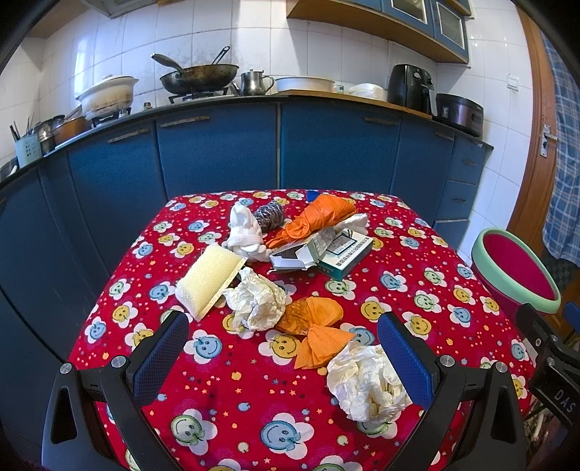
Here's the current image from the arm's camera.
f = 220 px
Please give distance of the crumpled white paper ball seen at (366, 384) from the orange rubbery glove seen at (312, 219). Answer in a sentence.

I get 18.2 cm.

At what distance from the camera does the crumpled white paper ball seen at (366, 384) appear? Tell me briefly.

Roughly 12.6 cm from the viewpoint.

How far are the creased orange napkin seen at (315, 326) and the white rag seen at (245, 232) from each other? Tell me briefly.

Estimated: 15.2 cm.

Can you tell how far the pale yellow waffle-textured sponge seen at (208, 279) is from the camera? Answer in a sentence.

I'd estimate 23.7 cm.

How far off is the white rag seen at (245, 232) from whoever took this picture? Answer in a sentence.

It's about 28.4 cm away.

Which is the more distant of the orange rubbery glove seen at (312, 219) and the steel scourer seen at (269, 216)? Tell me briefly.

The steel scourer.

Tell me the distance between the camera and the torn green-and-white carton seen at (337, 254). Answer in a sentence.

The torn green-and-white carton seen at (337, 254) sits about 27.9 cm away.

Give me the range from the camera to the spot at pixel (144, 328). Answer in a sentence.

I'd estimate 19.9 cm.

